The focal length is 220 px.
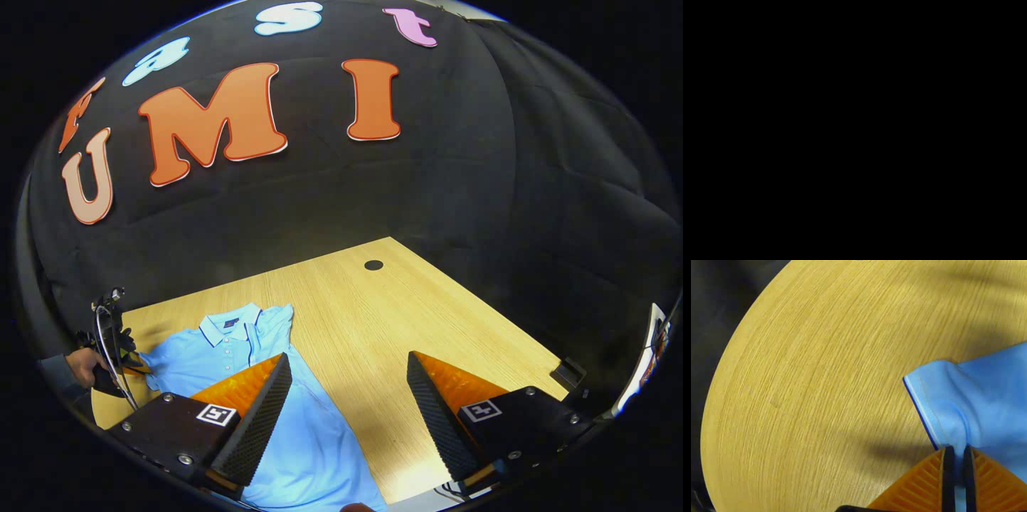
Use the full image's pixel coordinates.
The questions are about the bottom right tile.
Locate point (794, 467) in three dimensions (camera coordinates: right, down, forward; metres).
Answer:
(-0.064, 0.079, 0.179)

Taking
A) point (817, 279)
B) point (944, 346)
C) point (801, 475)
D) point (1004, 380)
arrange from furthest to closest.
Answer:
point (817, 279)
point (801, 475)
point (944, 346)
point (1004, 380)

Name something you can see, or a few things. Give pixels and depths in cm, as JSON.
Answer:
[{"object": "wooden tabletop", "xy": [827, 374], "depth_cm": 19.0}, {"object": "sleeve", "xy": [964, 401], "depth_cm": 13.5}]

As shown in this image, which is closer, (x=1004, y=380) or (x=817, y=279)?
(x=1004, y=380)

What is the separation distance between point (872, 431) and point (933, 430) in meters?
0.045

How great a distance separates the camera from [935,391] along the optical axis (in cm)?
14.4

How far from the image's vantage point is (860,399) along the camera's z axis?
170 mm

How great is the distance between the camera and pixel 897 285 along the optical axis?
19.4cm

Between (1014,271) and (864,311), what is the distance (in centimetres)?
15.9

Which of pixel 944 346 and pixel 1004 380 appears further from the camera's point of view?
pixel 944 346

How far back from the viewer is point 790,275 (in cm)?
28.2

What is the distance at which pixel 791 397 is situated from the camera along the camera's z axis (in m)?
0.199

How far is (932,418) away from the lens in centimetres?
14.0

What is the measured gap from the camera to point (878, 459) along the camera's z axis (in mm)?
151

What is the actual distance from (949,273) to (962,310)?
0.057 metres

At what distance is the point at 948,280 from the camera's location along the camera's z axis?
173 millimetres

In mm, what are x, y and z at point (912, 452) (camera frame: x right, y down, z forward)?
(33, 52, 143)

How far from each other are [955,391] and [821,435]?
11.3cm
